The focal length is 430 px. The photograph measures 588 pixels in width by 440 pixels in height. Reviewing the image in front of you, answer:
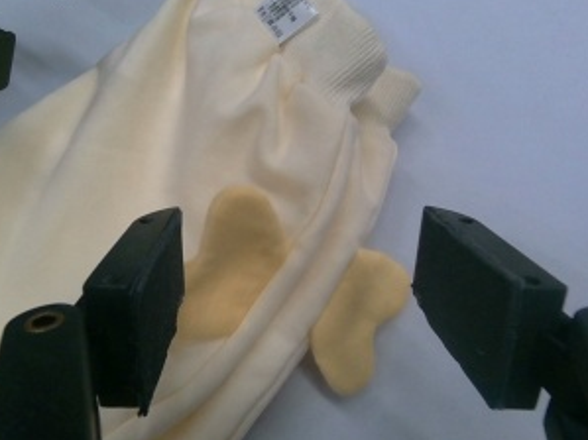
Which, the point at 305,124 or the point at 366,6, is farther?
the point at 366,6

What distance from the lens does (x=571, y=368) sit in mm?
66

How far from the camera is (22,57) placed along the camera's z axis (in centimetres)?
22.2

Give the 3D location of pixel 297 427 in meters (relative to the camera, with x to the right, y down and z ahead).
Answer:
(0.001, 0.066, 0.136)

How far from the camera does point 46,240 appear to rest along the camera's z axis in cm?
15.2

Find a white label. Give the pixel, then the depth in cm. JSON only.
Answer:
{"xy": [288, 10], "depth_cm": 14.5}

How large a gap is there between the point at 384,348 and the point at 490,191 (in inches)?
2.90

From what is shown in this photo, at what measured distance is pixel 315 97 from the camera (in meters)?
0.136

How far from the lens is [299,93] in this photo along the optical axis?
136mm

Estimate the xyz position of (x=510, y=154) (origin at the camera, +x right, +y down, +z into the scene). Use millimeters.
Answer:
(85, -26, 176)

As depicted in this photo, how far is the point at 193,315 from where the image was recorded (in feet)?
0.392

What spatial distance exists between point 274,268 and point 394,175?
76 millimetres

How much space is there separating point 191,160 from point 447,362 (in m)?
0.106

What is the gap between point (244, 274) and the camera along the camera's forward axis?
0.121m

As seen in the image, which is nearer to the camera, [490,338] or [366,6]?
[490,338]

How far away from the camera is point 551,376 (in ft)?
0.230

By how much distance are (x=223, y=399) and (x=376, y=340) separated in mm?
56

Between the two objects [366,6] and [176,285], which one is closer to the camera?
[176,285]
